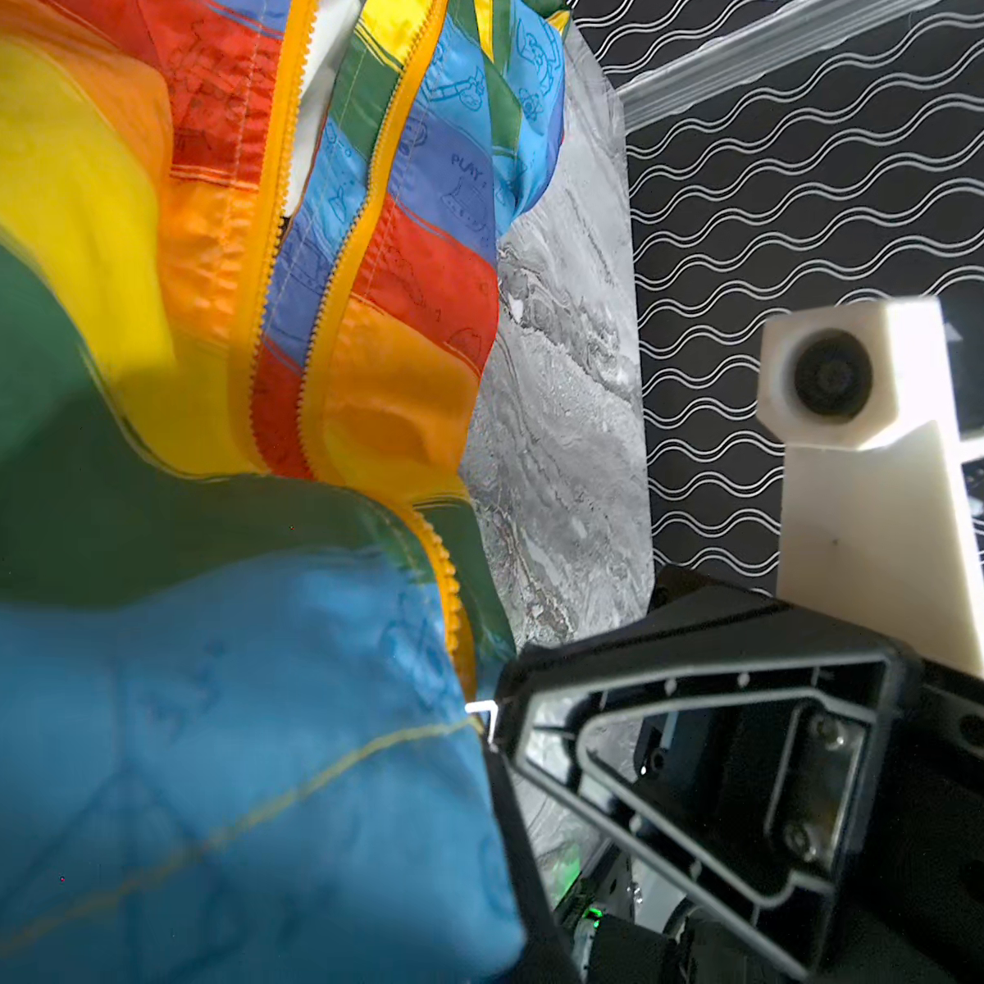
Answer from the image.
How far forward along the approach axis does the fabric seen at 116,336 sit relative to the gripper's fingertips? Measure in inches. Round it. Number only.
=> 2
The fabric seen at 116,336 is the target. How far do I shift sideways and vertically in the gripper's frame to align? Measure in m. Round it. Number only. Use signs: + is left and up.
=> (+0.08, +0.06)
